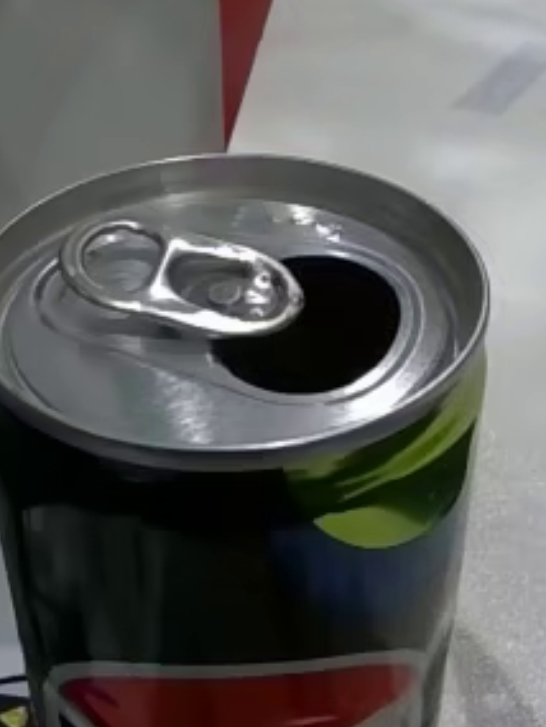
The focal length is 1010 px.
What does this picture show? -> A close view of the top of a dark drink can with green and red on its side, standing on a pale grey surface.
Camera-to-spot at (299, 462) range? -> about 8.2 cm
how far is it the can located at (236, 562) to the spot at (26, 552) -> about 2.2 cm
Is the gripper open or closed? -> No gripper can be seen, so it can't be told.
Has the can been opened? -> Yes, it has.
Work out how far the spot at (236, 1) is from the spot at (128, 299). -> about 98.9 cm
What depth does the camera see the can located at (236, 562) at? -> about 8.6 cm
